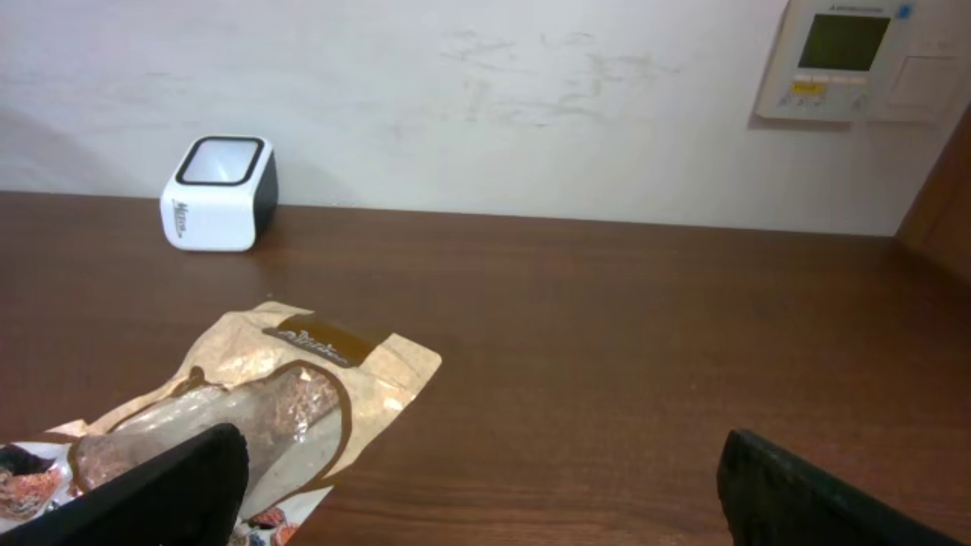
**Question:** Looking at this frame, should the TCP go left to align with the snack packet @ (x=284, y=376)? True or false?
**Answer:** true

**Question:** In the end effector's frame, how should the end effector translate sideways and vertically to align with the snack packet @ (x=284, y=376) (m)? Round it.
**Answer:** 0.12 metres to the left, 0.11 metres down

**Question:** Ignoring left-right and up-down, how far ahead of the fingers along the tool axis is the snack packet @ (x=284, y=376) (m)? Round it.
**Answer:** 0.18 metres

